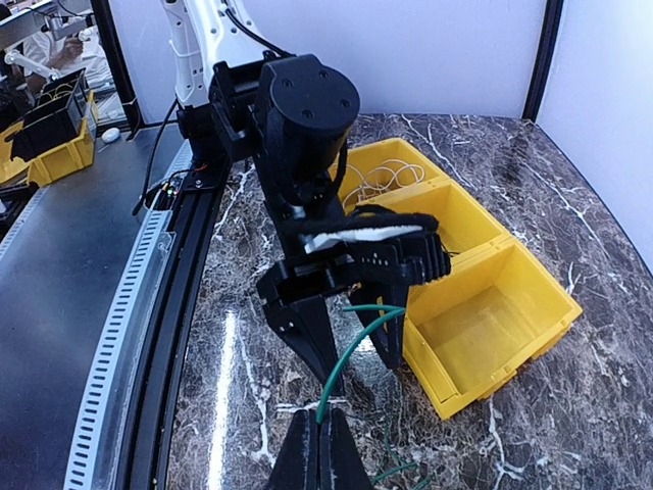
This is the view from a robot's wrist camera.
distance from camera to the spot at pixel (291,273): 224 millimetres
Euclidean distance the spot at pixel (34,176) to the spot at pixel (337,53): 737 millimetres
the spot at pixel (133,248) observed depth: 485 millimetres
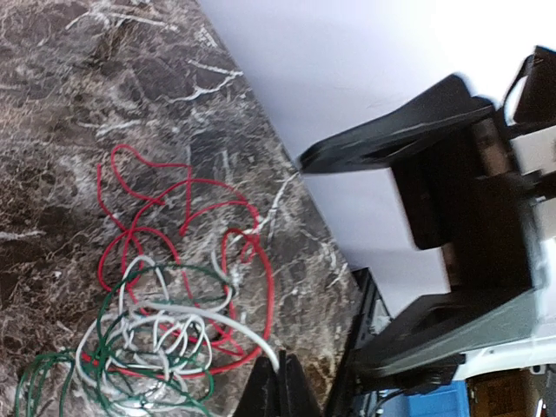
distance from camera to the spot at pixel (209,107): 326 millimetres
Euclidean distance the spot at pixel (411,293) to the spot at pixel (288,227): 349 millimetres
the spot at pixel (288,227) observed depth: 372 millimetres
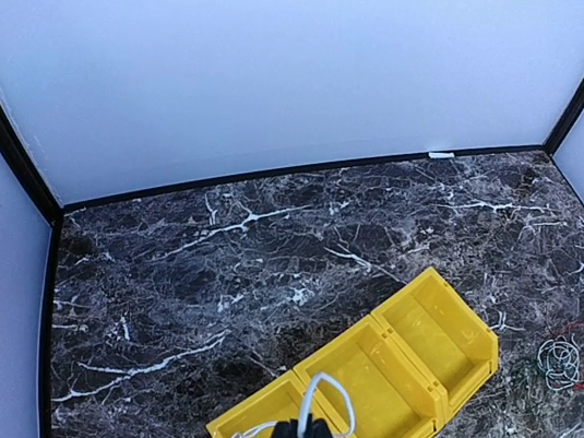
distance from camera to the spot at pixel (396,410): 446 millimetres
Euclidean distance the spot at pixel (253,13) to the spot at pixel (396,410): 576 millimetres
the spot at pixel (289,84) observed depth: 577 millimetres
